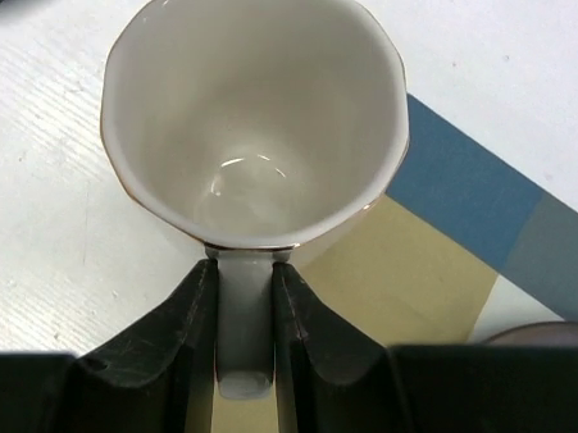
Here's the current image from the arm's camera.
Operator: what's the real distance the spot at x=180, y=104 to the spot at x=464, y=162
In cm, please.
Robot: roughly 22.8 cm
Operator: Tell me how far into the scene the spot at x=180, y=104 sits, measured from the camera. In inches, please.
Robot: roughly 6.0 in
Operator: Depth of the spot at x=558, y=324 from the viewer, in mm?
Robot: roughly 309 mm
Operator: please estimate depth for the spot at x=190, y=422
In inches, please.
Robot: roughly 2.9 in
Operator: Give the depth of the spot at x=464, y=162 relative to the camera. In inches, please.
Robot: roughly 13.0 in
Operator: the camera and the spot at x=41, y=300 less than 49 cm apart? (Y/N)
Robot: Y
